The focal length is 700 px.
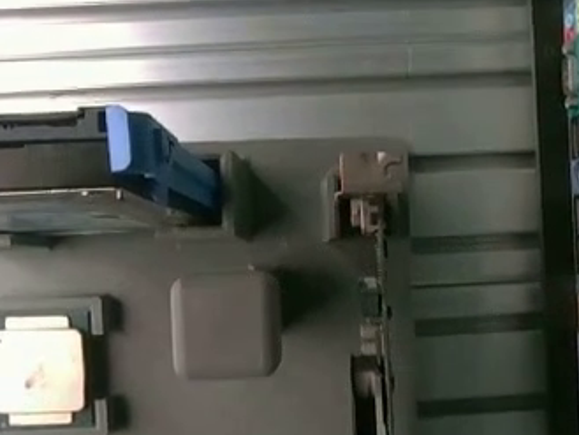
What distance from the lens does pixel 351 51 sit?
0.34 m

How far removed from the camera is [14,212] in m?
0.22

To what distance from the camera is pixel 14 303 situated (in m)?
0.33

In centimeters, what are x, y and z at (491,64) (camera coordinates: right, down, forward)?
(9.9, -7.5, 33.7)

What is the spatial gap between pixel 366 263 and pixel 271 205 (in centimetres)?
5.3

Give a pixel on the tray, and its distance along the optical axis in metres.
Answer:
(305,360), 0.329 metres

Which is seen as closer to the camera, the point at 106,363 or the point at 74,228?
the point at 74,228

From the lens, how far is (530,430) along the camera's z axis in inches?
12.75

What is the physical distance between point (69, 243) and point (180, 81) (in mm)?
94

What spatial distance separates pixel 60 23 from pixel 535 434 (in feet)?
1.00

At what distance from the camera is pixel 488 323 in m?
0.33

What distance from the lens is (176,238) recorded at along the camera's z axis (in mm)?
335

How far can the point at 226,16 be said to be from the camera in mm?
348

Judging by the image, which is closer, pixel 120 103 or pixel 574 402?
pixel 574 402

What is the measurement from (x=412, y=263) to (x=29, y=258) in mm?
182

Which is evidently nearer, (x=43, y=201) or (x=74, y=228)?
(x=43, y=201)

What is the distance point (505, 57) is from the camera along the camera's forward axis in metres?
0.34

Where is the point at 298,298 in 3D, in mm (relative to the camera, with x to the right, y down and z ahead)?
(5, 39, 331)
